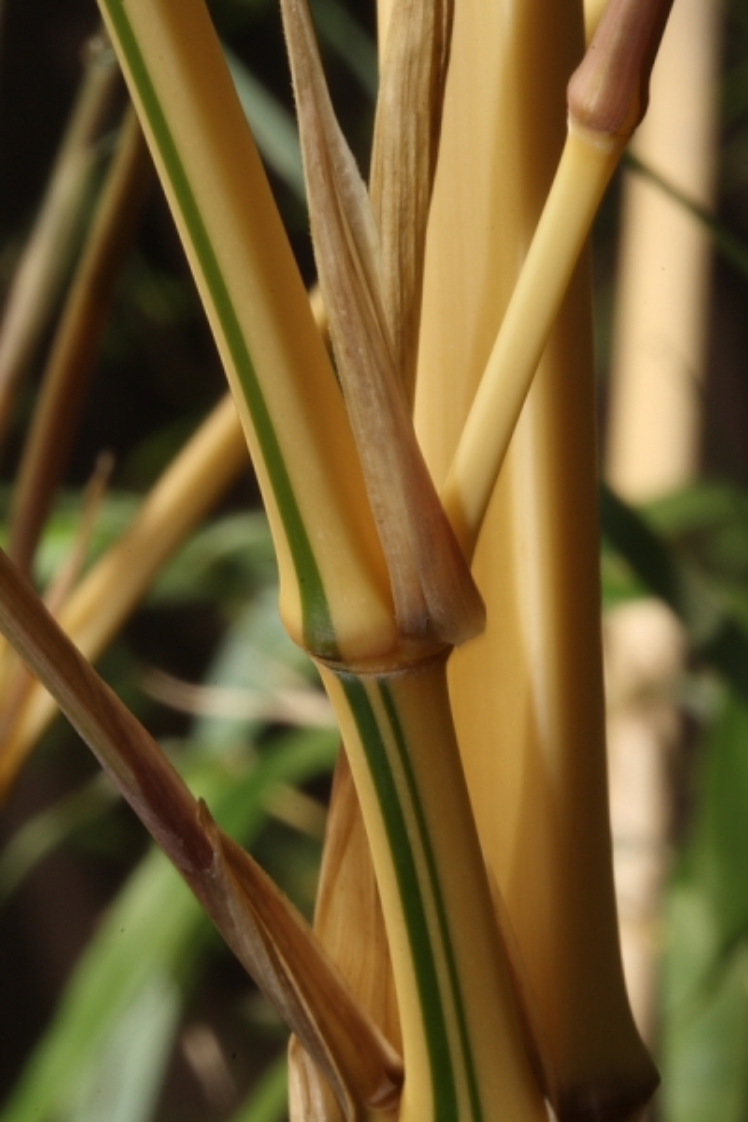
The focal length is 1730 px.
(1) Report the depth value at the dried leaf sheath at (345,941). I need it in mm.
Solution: From the viewpoint of this photo, the dried leaf sheath at (345,941) is 283 millimetres away.
